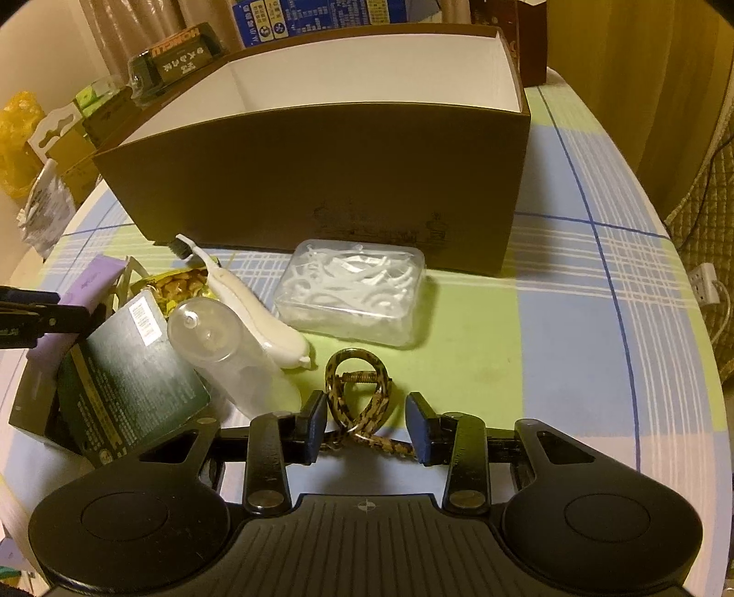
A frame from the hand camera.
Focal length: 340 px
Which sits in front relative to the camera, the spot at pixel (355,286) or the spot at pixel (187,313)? spot at pixel (187,313)
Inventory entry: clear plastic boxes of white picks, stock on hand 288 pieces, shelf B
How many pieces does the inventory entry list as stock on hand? 288 pieces
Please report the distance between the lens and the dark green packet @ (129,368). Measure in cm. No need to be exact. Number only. 18
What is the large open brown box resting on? A table with a checked cloth
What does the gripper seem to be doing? It seems to be about to pick up a looped, patterned brown cord from the table.
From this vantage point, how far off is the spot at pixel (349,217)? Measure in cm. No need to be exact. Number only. 21
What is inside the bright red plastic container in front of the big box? It's clear, not red; it holds white plastic pieces
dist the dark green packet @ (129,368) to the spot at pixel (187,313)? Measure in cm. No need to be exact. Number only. 8
